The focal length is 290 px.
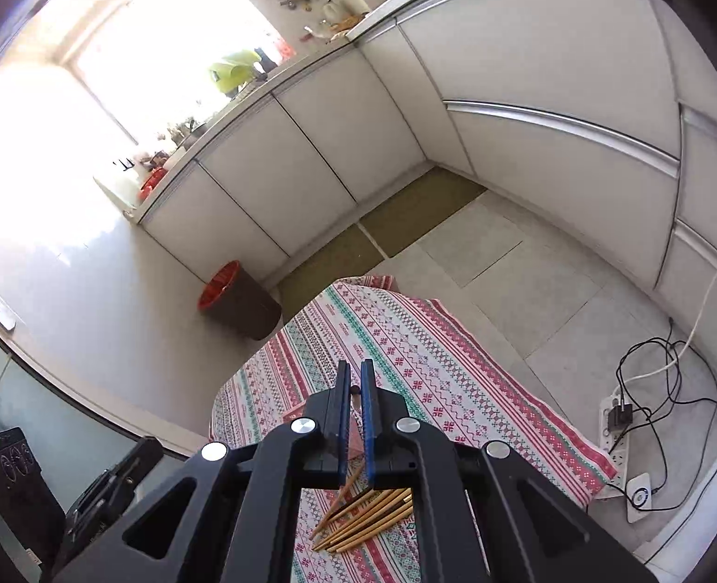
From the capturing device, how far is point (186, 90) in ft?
3.70

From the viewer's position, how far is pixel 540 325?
1.937 feet

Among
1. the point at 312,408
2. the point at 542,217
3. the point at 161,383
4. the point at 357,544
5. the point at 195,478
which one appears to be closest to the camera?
the point at 195,478

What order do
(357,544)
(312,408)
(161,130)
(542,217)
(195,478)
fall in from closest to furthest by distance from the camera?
(195,478) < (312,408) < (357,544) < (542,217) < (161,130)

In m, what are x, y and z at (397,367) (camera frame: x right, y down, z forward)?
(0.063, 0.124, 0.453)

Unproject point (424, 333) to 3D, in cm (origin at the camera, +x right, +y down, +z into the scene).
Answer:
(11.0, 6.9, 46.4)

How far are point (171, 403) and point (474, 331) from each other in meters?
0.88

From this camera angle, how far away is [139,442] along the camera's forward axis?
0.14m

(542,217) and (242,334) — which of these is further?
(242,334)

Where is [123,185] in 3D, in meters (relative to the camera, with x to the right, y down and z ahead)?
(-1.108, -0.513, 0.946)

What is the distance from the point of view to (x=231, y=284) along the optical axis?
1.01 m

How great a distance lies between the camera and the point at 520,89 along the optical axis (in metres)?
0.42

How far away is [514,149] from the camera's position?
611 millimetres

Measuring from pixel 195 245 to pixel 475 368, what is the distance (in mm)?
1216

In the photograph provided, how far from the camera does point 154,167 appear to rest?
1.25m

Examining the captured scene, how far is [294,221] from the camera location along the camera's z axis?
122.7 cm

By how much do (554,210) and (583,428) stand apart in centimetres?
55.1

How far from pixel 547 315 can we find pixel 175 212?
1.38m

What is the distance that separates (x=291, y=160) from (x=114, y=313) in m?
0.88

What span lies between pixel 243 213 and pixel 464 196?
36.15 inches

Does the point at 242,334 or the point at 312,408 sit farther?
the point at 242,334

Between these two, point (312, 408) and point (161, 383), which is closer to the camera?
point (312, 408)

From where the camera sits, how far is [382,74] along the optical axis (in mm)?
897
